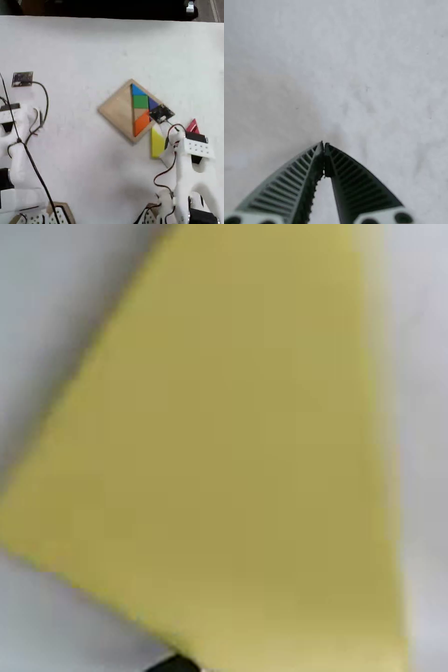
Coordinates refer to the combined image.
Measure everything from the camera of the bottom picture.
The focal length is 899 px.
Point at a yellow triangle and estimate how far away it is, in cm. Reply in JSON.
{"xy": [232, 473], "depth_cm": 10.7}
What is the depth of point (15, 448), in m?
0.11
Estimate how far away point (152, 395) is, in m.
0.10
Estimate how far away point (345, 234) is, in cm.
9.7
